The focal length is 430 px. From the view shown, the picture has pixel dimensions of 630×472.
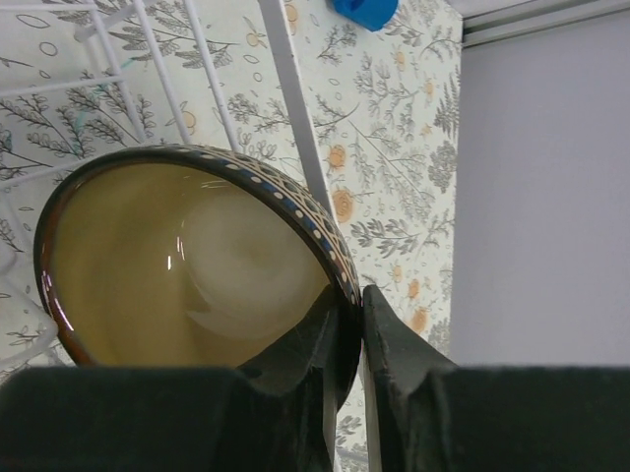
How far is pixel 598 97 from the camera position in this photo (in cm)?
43.6

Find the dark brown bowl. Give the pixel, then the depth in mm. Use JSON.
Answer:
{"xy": [178, 265], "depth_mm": 173}

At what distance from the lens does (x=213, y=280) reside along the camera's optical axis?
177 millimetres

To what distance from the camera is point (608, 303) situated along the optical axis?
17.28 inches

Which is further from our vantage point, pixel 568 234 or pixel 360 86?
pixel 568 234

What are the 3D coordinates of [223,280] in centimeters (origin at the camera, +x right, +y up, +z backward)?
(-3.6, -1.8, -17.7)

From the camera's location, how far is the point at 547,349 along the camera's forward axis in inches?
19.15

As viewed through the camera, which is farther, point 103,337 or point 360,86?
point 360,86

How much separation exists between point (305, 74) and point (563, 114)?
0.327 m

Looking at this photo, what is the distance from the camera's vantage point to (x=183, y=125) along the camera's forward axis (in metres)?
0.248

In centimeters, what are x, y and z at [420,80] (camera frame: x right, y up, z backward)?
(10.8, 15.8, -42.5)

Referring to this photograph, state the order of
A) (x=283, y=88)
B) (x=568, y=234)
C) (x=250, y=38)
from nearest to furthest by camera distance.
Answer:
(x=283, y=88), (x=250, y=38), (x=568, y=234)

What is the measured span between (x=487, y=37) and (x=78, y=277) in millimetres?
529

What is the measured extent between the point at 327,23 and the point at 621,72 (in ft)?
1.075

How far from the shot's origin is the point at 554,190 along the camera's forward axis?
473 millimetres

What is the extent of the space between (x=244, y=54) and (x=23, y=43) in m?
0.118

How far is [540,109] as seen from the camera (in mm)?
478

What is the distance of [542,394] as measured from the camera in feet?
0.101
